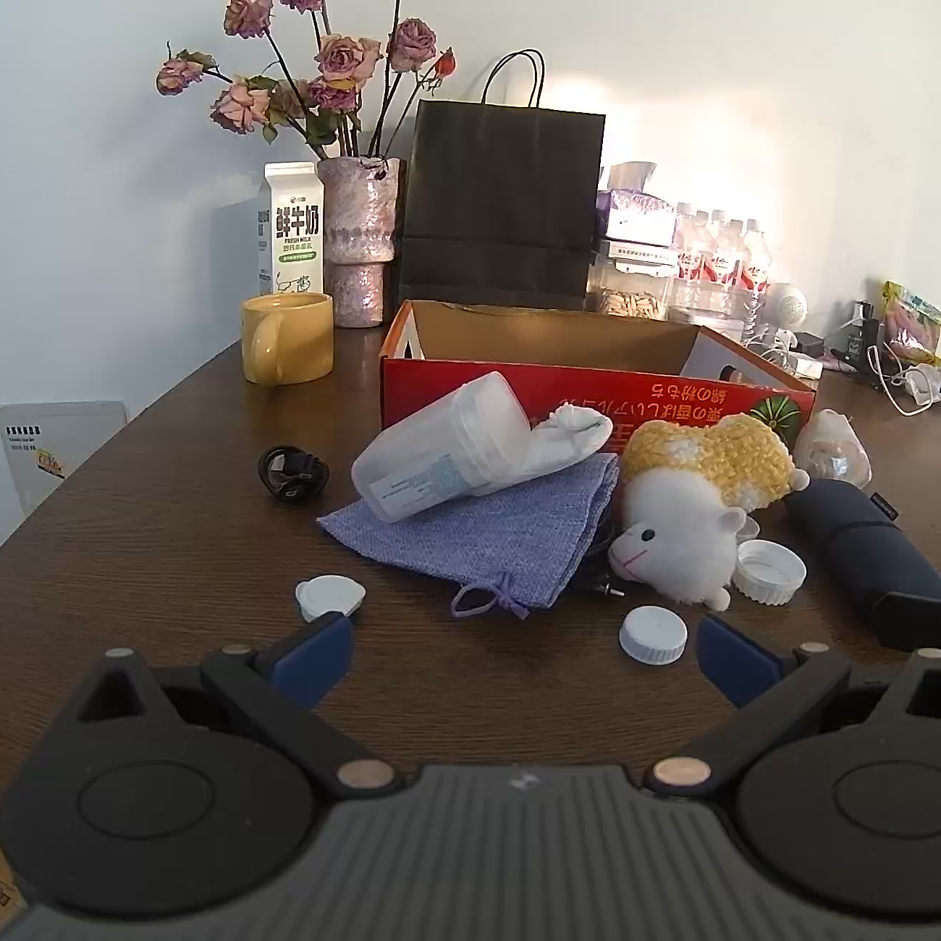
(1) check: width of the translucent white plastic container at pixel 466,442 < 9 cm? Yes or no?
Solution: Yes
(2) distance camera the translucent white plastic container at pixel 466,442
Measure in centimetres. Number only.
Solution: 25.4
(3) Of the lavender woven drawstring pouch at pixel 515,543 and the red cardboard box at pixel 639,380, which has the smaller depth?
Solution: lavender woven drawstring pouch
(4) longest dimension the translucent white plastic container at pixel 466,442
Measure in centimetres. Number only.
Solution: 9.6
(5) Depth of the small white rounded plastic cap at pixel 651,635 from the viewer? Measure in centimetres. Number only.
Solution: 22.2
